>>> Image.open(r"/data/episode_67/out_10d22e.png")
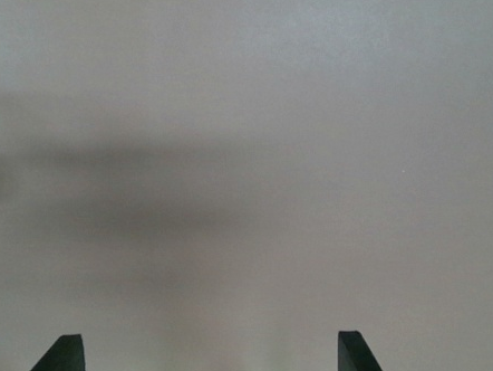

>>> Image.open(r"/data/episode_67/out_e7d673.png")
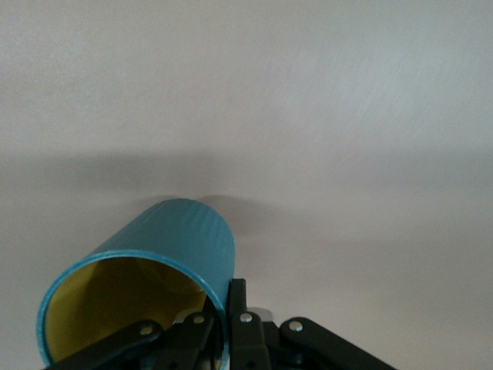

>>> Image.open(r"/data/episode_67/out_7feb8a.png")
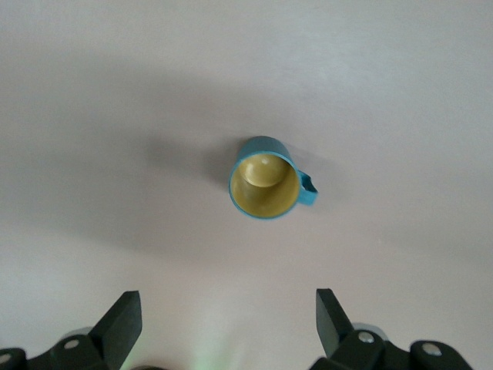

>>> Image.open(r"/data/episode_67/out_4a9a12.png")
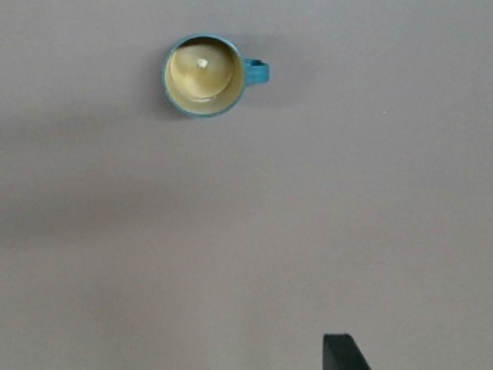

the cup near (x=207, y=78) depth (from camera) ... 61.6cm.
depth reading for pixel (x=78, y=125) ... 62.6cm.
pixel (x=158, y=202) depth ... 66.4cm.
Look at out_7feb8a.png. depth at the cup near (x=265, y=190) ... 41.2cm.
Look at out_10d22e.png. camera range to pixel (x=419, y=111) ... 60.2cm.
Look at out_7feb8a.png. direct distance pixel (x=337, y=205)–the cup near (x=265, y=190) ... 11.0cm.
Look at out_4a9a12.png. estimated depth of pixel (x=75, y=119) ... 62.3cm.
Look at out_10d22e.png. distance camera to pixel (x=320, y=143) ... 61.7cm.
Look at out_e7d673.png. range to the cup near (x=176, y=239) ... 13.7cm.
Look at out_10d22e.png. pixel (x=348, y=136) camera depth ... 61.4cm.
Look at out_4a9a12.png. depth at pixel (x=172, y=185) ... 65.9cm.
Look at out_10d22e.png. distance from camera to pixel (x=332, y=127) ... 61.1cm.
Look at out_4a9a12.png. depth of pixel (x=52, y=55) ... 59.8cm.
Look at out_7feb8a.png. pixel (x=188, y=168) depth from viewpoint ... 42.3cm.
